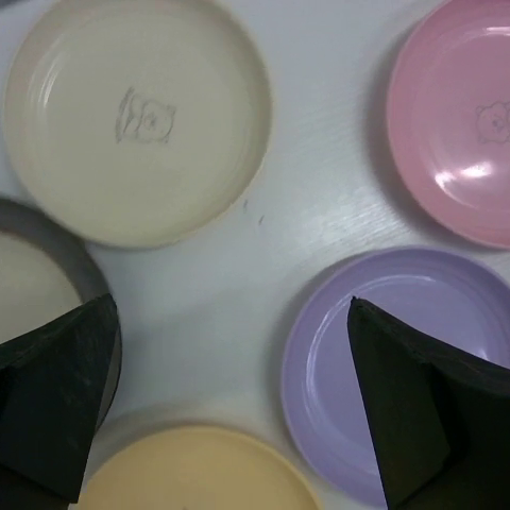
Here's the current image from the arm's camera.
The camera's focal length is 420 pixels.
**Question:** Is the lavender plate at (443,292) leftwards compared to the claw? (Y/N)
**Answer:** N.

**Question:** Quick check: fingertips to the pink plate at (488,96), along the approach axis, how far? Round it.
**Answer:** 22 centimetres.

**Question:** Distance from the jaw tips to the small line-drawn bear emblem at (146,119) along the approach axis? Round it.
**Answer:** 21 centimetres.

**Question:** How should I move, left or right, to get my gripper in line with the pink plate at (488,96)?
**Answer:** Right.

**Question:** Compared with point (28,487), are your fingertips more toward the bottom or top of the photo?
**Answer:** Top.

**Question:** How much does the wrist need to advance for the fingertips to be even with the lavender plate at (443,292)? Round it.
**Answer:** 11 centimetres.

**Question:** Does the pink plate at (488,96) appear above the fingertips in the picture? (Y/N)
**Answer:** Y.

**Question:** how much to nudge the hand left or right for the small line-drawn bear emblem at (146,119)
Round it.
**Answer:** Left by 7 centimetres.

